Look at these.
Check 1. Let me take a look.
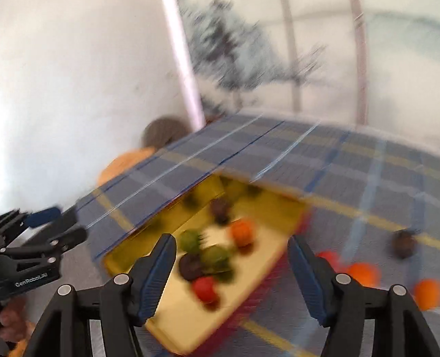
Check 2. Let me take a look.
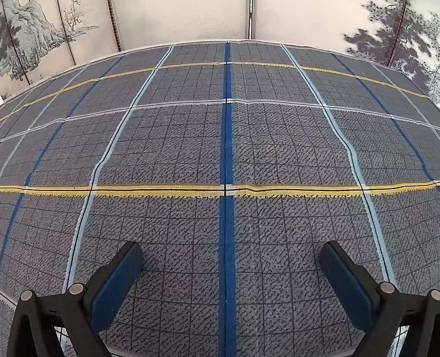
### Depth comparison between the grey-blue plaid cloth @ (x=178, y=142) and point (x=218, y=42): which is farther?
point (x=218, y=42)

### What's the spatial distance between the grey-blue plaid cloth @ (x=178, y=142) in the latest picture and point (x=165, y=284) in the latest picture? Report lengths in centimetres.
11

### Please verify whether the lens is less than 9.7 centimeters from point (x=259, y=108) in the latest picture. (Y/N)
N

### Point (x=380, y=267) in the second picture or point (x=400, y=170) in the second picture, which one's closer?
point (x=380, y=267) in the second picture

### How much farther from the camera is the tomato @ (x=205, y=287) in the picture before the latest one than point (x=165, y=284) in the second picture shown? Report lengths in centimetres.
10

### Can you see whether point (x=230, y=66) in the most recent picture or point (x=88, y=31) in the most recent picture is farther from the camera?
point (x=88, y=31) in the most recent picture

